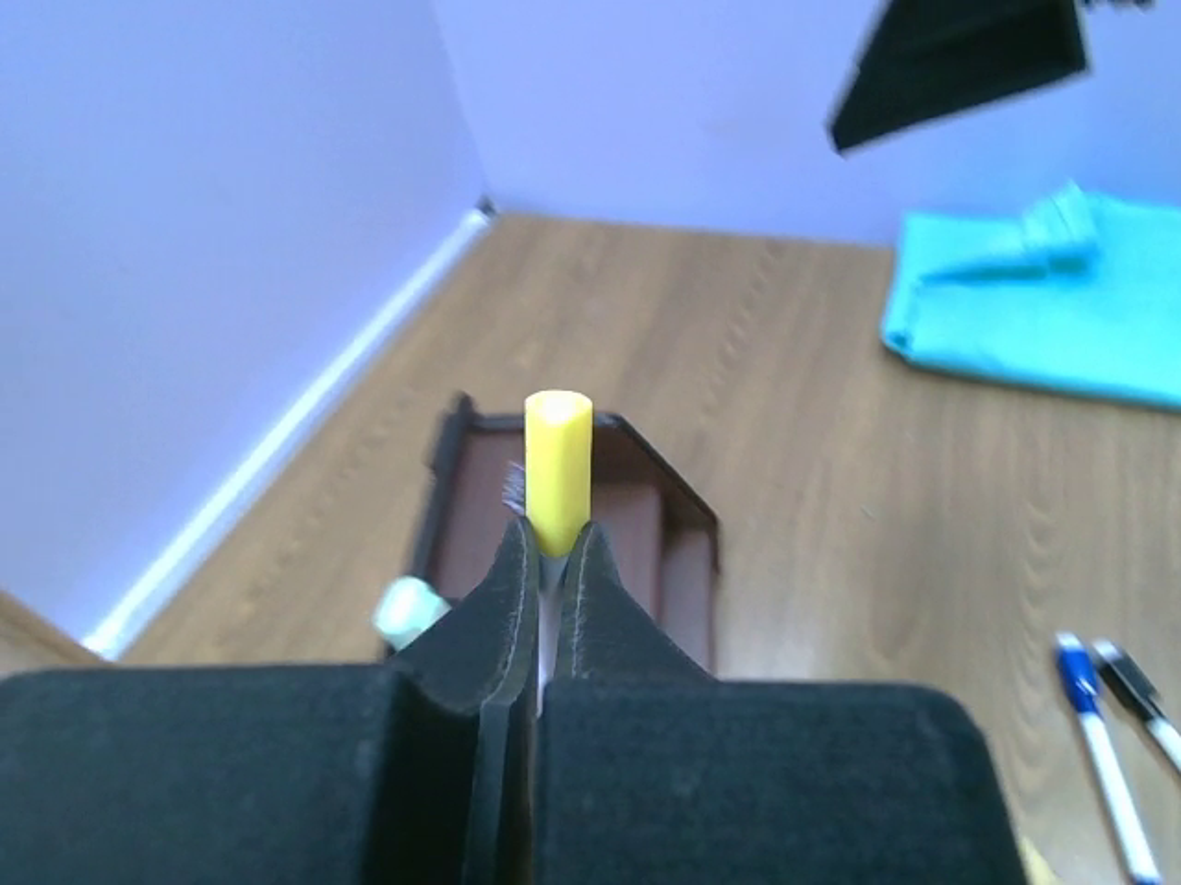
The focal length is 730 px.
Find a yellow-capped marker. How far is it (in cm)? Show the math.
Position in the image: (560, 415)
Opposite edges: (558, 391), (558, 555)
Size in the image = 555 − 391 = 164 px
Physical size ≈ 3.0 cm
Distance = focal length × physical size ÷ size in the image = 730 × 3.0 ÷ 164 = 13.4 cm
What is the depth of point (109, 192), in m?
0.44
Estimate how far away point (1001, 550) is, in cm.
40.7
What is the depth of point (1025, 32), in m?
0.22
